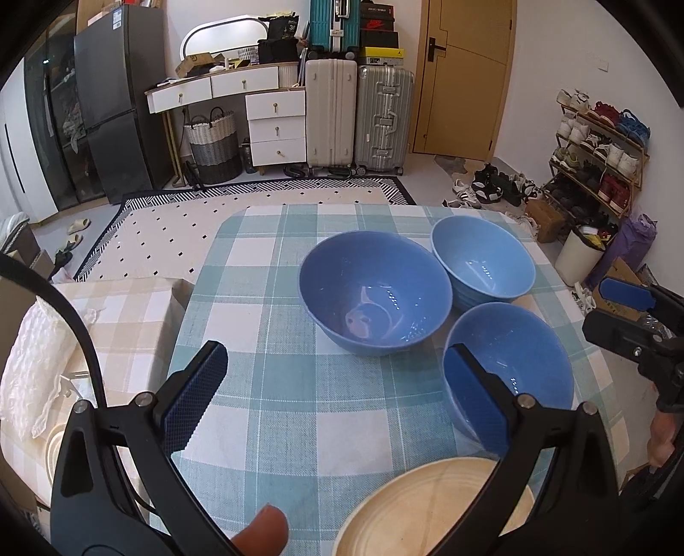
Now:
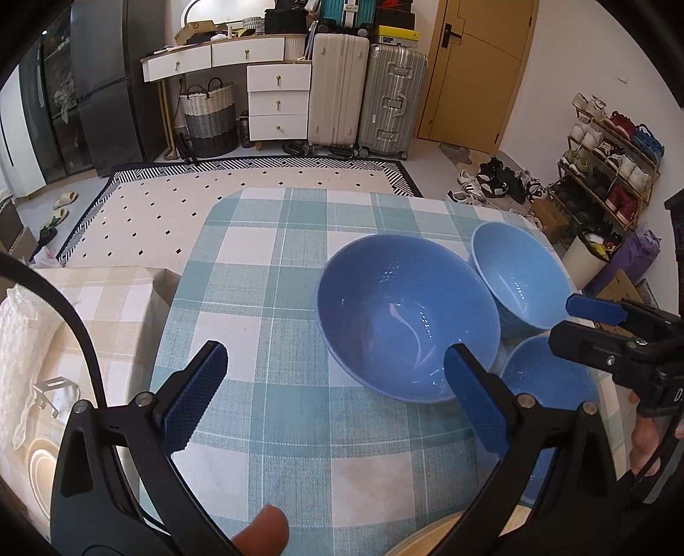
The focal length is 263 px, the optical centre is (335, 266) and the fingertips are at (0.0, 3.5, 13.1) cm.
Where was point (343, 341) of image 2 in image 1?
[327, 318]
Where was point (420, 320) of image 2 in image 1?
[388, 297]
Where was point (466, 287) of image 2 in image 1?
[425, 268]
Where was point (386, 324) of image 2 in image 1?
[361, 303]
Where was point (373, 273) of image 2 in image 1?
[346, 264]
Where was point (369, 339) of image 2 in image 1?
[347, 315]
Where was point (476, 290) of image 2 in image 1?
[434, 271]
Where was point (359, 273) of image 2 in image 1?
[334, 264]
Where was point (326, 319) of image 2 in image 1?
[310, 302]
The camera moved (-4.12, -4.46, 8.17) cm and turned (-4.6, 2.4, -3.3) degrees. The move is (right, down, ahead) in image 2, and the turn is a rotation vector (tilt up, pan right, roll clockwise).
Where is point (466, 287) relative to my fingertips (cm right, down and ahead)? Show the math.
Match in image 1: (425, 268)
Lens distortion: too large to triangulate
Depth by eye ≈ 28.1 cm
Right of the camera ≈ 15.4 cm
Down from the camera ≈ 2.4 cm
From the fingertips = (right, down, depth) - fingertips = (15.4, 2.4, 28.1) - (0.0, 3.5, 13.1) = (15.4, -1.1, 15.0) cm
Between the fingers? no
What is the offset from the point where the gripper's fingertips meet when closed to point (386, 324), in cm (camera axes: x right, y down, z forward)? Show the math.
Match in image 1: (361, 303)
Lens distortion: small
With the camera's turn undone = (361, 303) rotated by (4.6, -2.4, 3.3) degrees = (348, 283)
Shift in y = 283 - 324 = -41 px
Pixels from centre = 283 - 266 = 17 px
Depth = (focal length * move down - pixels from centre * move ahead) / shift = (263 * (-4.46) - 17 * 8.17) / (-41) = (-1172.98 - 138.89) / (-41) = -1311.87 / (-41) = 32.0 cm
Right of the camera ≈ 6.4 cm
Down from the camera ≈ 7.3 cm
From the fingertips = (right, down, depth) - fingertips = (6.4, 7.3, 32.0) - (0.0, 3.5, 13.1) = (6.4, 3.8, 18.9) cm
Between the fingers? no
